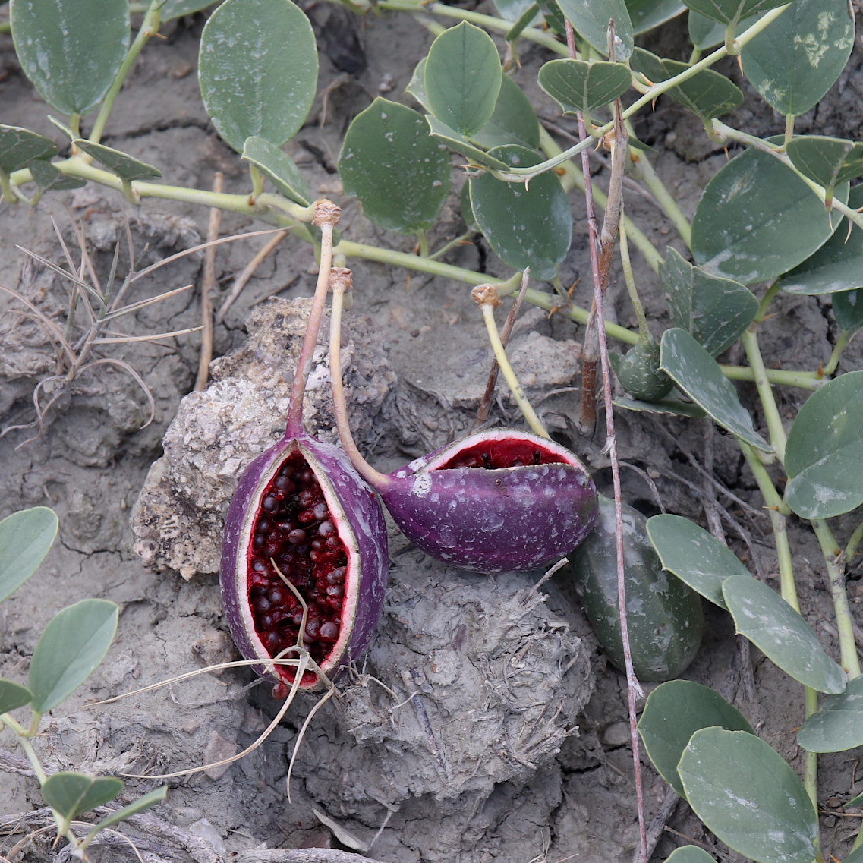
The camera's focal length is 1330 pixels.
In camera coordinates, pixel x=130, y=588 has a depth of 296 millimeters.
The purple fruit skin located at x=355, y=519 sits 257 millimeters from the camera.
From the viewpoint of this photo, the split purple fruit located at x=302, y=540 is 267 millimeters away.
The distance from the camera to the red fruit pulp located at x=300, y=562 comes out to 270 millimeters.
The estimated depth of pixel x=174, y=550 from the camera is 285 millimeters.
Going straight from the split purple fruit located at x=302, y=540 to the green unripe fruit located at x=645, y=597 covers 71 millimeters.
